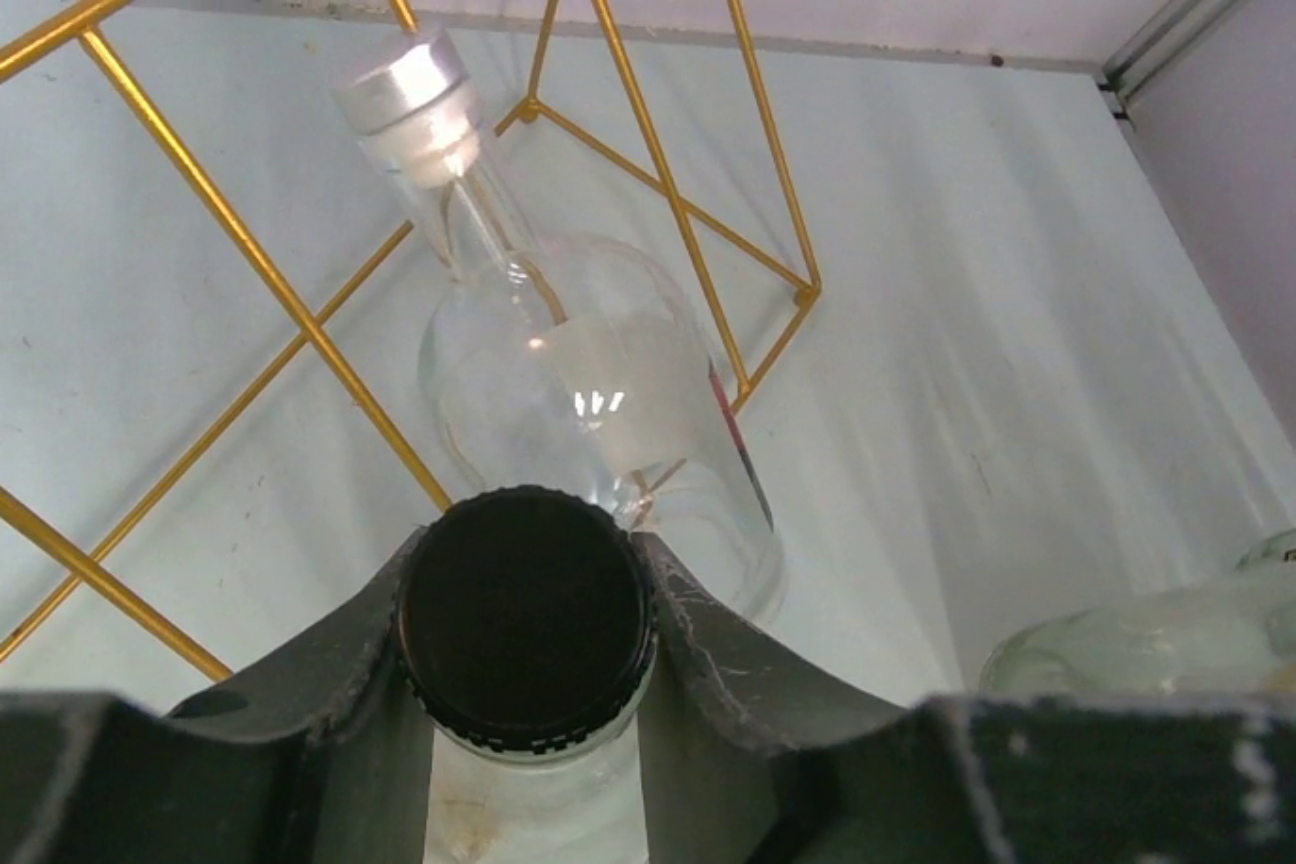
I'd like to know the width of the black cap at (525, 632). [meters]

0.031 meters

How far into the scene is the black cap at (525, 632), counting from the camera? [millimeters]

95 millimeters

